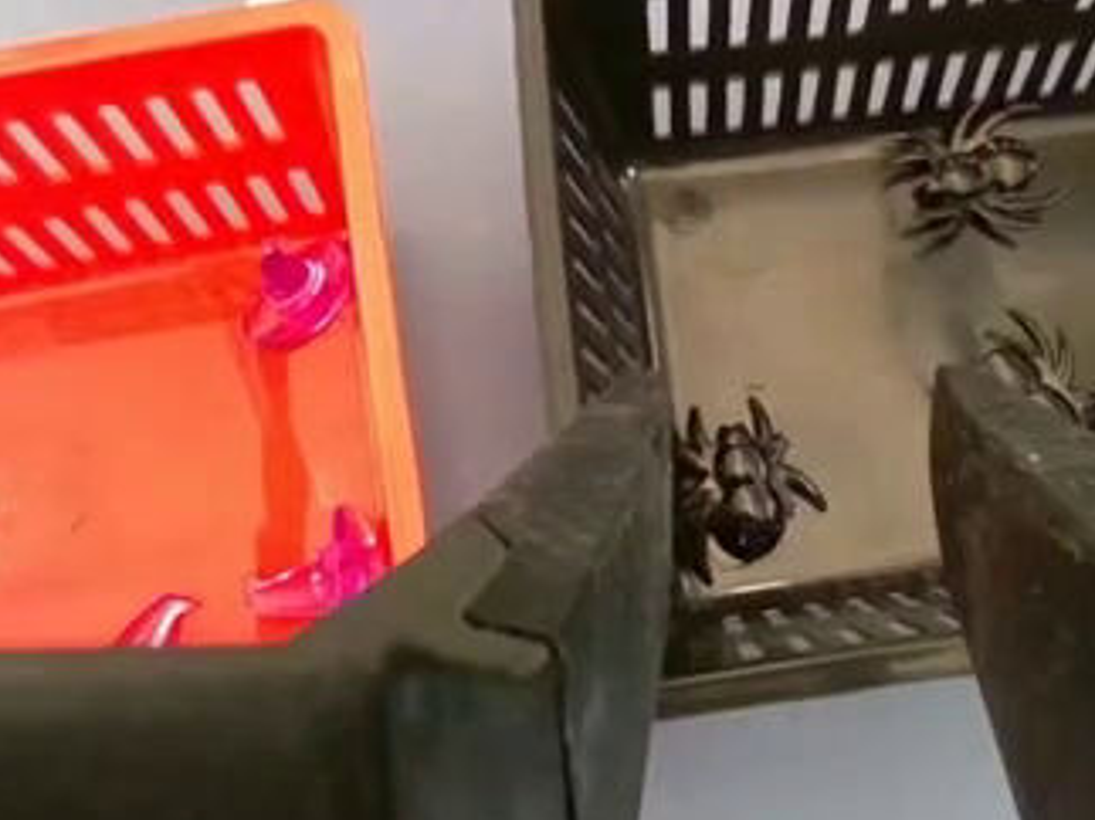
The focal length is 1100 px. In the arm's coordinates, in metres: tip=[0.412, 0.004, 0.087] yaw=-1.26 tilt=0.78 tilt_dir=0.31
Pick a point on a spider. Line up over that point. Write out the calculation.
Spider: at (971, 167)
Where the gripper would land: (749, 574)
Error right in the picture ≈ 0.045 m
Error up in the picture ≈ 0.077 m
Picture right, in the arm's axes = (cos(yaw), sin(yaw)) = (cos(-1.26), sin(-1.26)) = (0.306, -0.952)
Picture up, in the arm's axes = (-sin(yaw), cos(yaw)) = (0.952, 0.306)
Move = error right × picture right + error up × picture up = 0.045 × (0.306, -0.952) + 0.077 × (0.952, 0.306) = (0.087, -0.019) m
New position = tip + move = (0.412, 0.004) + (0.087, -0.019) = (0.499, -0.015) m
Length of the move = √(0.087² + (-0.019)²) = 0.089 m
Lined up already (within 0.02 m)? 0.089 ≥ 0.02, so no
